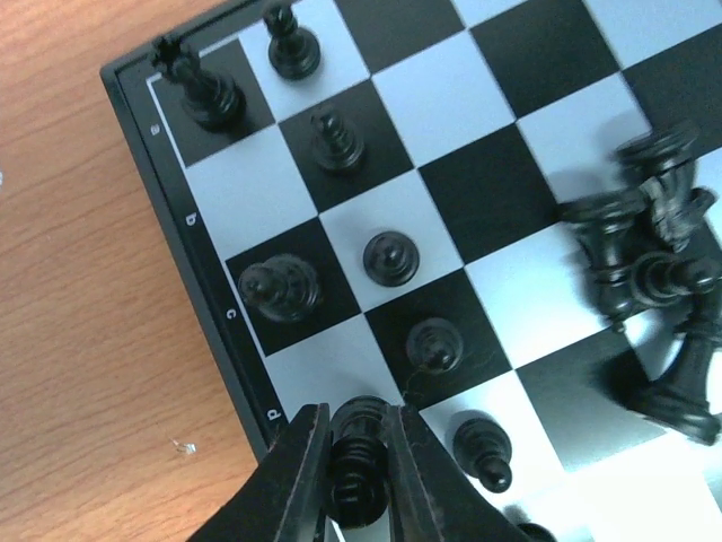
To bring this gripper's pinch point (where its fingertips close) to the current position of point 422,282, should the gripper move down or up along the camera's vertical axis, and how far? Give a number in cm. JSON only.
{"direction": "up", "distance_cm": 3.2}

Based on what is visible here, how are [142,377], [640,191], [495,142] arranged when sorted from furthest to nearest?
[142,377]
[495,142]
[640,191]

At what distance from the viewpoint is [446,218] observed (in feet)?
0.414

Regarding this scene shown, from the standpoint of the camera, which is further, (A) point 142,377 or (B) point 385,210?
(A) point 142,377

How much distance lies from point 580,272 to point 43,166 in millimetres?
185

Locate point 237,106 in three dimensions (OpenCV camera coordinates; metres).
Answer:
(-0.037, -0.051, 0.136)

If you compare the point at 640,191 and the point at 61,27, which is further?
the point at 61,27

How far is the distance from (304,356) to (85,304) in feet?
0.282

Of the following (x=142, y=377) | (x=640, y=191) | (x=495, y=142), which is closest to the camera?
(x=640, y=191)

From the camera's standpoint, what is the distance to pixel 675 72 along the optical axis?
0.122 m

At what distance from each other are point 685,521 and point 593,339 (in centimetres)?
5.2

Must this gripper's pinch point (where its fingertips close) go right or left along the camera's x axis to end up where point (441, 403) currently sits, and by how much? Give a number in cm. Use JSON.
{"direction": "right", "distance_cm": 2.3}

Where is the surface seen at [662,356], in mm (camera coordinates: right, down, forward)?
(82, 22, 118)

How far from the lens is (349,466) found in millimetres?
85

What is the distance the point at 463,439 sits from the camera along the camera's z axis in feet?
0.383

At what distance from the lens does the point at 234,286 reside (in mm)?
132

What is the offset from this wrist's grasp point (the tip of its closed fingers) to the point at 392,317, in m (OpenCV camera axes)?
(0.009, -0.022, 0.031)

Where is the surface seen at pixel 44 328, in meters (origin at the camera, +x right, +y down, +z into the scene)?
(-0.111, 0.020, 0.156)

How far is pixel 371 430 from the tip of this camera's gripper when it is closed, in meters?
0.010

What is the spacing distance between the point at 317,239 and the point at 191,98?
0.055 meters

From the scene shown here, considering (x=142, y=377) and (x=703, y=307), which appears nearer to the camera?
(x=703, y=307)

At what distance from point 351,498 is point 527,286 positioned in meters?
0.074

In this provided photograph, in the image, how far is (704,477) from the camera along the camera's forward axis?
0.115 meters

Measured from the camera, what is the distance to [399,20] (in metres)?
0.132

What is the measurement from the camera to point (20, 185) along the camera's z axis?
0.160 m

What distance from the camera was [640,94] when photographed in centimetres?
12.3

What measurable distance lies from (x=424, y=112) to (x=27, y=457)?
0.177 metres
